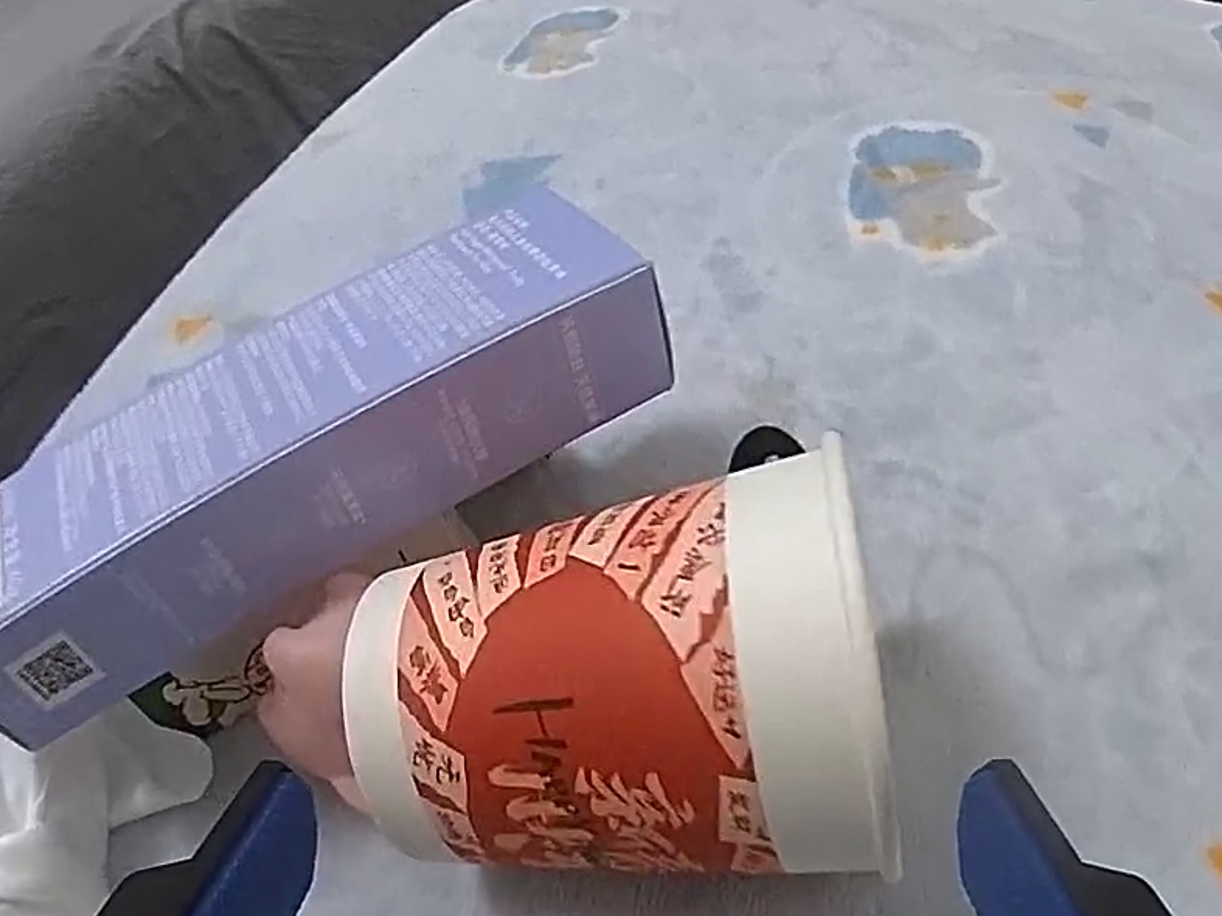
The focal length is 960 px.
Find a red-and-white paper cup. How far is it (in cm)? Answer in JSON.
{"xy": [652, 683], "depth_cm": 12.6}
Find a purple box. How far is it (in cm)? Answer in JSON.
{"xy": [325, 432], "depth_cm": 15.4}
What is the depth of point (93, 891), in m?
0.162
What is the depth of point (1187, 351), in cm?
23.0
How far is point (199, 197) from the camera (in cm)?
61.7
